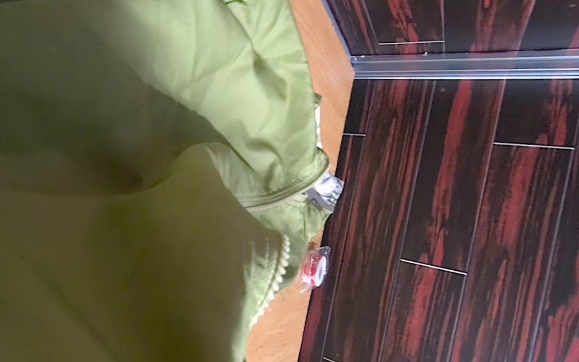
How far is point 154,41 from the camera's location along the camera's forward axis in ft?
0.774

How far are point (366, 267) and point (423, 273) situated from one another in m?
0.103

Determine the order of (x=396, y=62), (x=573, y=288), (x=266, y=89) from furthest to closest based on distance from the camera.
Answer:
1. (x=396, y=62)
2. (x=573, y=288)
3. (x=266, y=89)

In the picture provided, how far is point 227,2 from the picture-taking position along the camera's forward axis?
1.151ft

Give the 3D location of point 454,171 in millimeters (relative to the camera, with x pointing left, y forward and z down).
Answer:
(-298, 795, -10)

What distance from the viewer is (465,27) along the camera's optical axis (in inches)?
28.29

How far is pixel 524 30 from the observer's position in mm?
704

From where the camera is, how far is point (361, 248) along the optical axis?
82.1cm

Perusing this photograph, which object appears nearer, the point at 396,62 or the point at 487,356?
the point at 487,356

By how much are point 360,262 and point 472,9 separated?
43.9 cm

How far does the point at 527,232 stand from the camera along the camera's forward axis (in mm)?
738

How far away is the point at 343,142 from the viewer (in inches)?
34.54

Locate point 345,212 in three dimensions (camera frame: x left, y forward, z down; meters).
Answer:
(-0.111, 0.846, 0.068)

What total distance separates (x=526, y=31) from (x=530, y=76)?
10.4cm

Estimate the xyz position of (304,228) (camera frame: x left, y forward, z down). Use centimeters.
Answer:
(-1.6, 51.5, 6.2)

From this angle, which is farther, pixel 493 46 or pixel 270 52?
pixel 493 46

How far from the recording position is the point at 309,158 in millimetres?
468

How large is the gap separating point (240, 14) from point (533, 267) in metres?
0.644

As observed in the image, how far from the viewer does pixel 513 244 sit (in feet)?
2.432

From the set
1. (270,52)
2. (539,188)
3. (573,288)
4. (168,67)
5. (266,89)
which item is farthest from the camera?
(539,188)

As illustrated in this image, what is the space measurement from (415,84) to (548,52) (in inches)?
7.88

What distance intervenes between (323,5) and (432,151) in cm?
35.0

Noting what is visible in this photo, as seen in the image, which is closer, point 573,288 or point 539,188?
point 573,288
